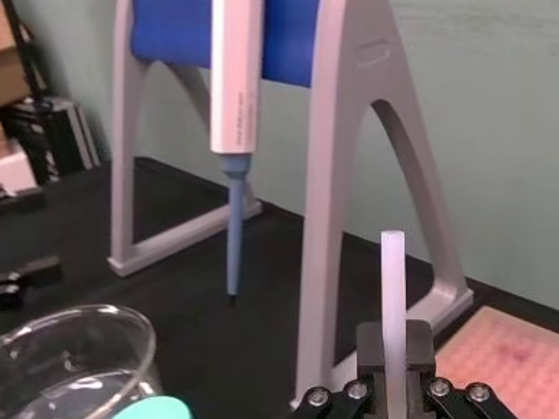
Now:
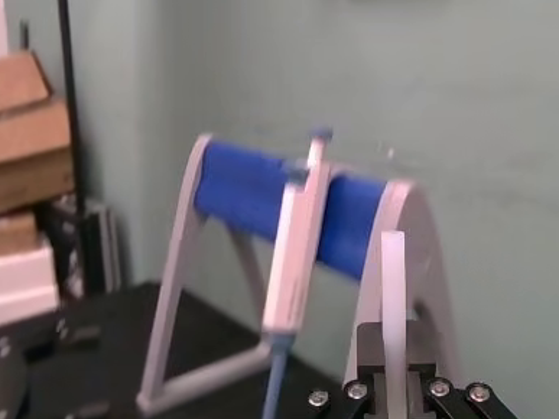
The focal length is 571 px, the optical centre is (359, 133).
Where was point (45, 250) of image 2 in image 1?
[19, 154]
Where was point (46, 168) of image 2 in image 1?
[1, 70]
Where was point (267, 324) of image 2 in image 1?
[216, 149]
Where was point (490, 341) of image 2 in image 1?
[473, 176]
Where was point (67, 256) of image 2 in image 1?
[42, 157]
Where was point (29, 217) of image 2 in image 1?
out of view
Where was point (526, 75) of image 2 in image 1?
out of view
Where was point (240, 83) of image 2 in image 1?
out of view
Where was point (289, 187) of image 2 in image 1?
out of view
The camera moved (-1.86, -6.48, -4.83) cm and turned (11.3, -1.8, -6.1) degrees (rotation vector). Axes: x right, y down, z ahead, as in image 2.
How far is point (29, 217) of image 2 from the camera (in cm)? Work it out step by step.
Same point in image 1: out of view, so can't triangulate
Depth: about 165.6 cm
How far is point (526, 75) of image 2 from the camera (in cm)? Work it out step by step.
Same point in image 1: out of view, so can't triangulate
Depth: about 71.4 cm
